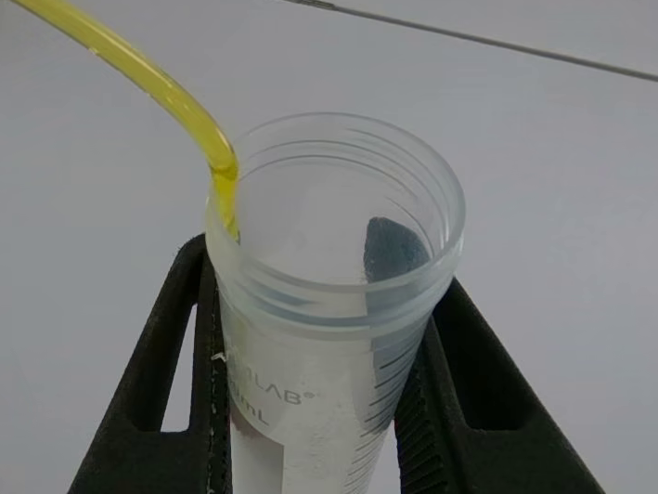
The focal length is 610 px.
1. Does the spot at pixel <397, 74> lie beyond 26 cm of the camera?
Yes
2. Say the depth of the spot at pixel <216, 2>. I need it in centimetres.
Around 36.9 cm
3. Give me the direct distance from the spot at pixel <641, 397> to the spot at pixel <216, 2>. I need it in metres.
Around 0.336 m
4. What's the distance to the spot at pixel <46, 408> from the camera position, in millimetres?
Around 280 mm
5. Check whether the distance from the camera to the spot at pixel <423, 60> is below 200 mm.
No
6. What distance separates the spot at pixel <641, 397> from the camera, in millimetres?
Around 354 mm
